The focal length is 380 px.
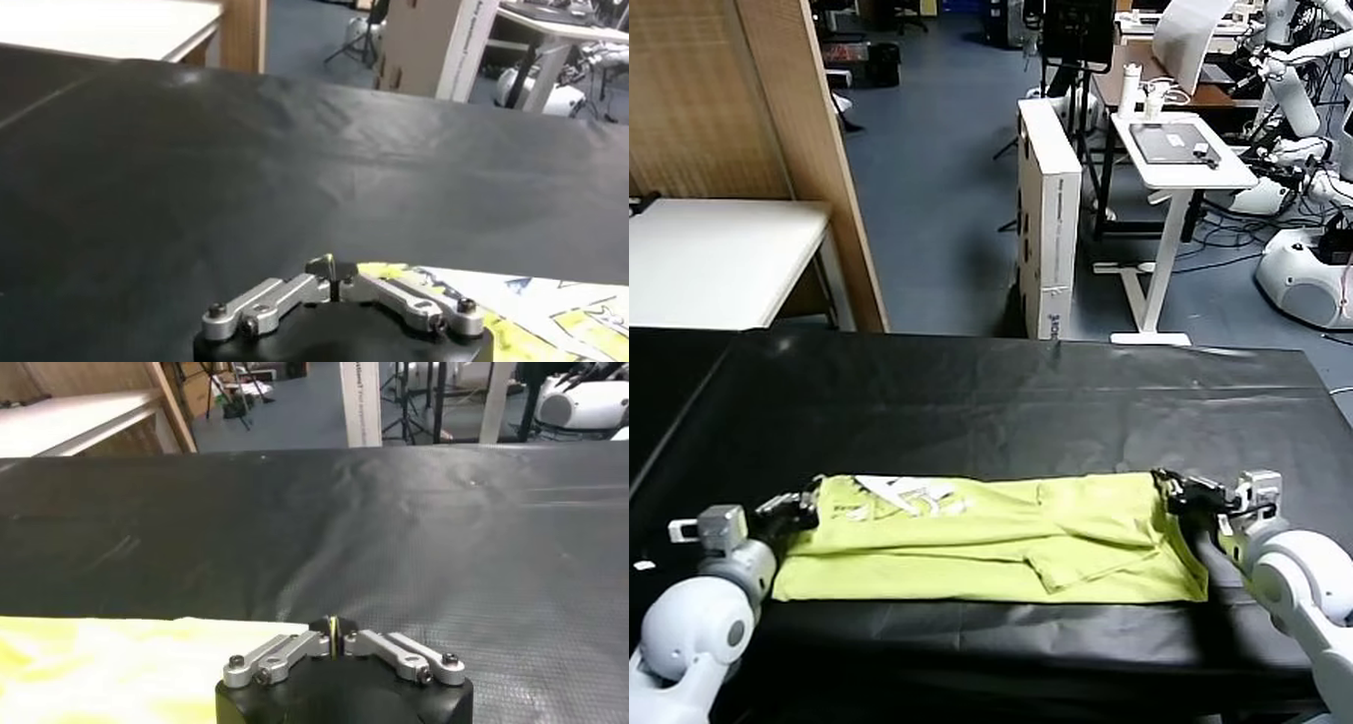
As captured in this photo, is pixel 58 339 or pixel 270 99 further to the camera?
pixel 270 99

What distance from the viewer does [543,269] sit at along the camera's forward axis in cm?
26.9

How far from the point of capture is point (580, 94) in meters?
2.54

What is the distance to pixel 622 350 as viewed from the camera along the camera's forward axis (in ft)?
0.68

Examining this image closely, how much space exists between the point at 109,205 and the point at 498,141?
408mm

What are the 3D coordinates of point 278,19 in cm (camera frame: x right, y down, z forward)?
(-43.6, -193.2, 445.0)

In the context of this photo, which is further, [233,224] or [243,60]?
[243,60]

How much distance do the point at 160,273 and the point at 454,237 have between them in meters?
0.21

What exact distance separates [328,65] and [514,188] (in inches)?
119.50

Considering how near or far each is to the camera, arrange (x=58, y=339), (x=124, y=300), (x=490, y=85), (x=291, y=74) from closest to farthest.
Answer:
(x=58, y=339)
(x=124, y=300)
(x=291, y=74)
(x=490, y=85)

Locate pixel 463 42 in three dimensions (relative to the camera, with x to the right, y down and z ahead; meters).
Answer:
(0.425, -0.394, 1.062)

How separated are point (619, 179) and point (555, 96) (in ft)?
8.37

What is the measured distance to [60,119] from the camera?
0.36 metres

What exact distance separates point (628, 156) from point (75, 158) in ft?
1.93

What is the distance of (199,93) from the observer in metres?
0.45

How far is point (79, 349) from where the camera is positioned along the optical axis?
18.1cm

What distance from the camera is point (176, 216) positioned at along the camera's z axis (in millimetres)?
268

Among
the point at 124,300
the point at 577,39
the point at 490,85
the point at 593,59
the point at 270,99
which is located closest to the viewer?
the point at 124,300

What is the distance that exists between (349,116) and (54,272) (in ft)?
1.06

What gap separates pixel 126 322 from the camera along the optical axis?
196 millimetres

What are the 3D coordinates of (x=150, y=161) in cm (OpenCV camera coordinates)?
(-14.0, -1.7, 32.0)

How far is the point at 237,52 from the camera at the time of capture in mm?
1030

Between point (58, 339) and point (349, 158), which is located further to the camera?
point (349, 158)
